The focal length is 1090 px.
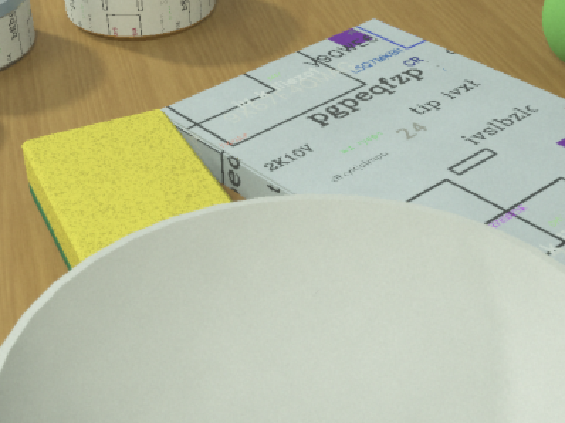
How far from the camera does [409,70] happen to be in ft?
1.71

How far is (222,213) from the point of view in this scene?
354mm

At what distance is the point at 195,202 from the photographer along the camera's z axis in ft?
1.36

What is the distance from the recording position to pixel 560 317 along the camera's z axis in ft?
1.07

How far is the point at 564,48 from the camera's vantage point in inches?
20.86

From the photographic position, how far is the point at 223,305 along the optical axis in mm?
358

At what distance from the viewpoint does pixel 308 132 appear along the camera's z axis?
0.47 m

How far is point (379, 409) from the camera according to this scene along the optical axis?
0.35 metres

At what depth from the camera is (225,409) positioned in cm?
35.0
